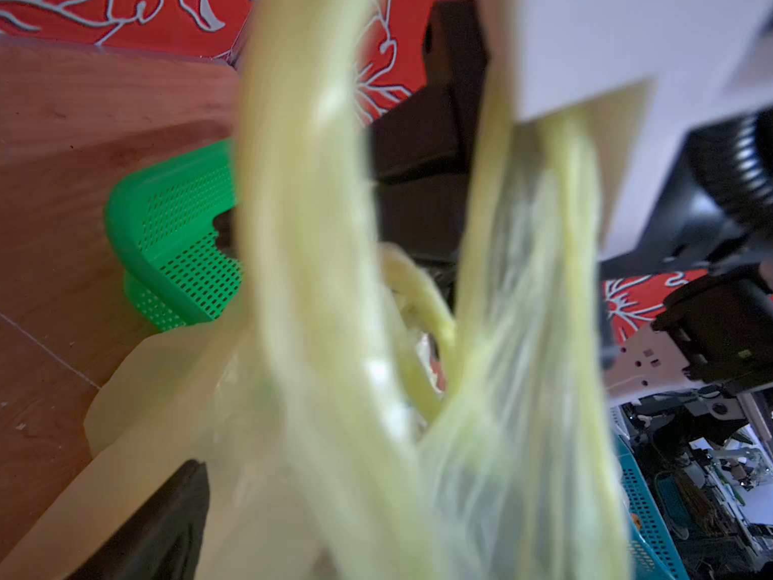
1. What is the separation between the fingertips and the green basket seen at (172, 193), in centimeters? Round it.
Around 31 cm
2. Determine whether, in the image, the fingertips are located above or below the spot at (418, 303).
Below
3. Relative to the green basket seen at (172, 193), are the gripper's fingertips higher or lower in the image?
Lower
